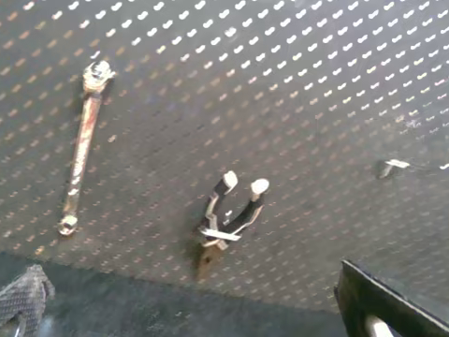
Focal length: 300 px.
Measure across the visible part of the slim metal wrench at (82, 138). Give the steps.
True span ≈ 19.7 cm
Opposite edges: (59, 231), (102, 61)
Span in the image = √((102 - 59)² + (231 - 61)²) = 175 px
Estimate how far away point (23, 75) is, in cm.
29.8
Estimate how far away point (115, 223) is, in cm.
35.9
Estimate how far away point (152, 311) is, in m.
0.344
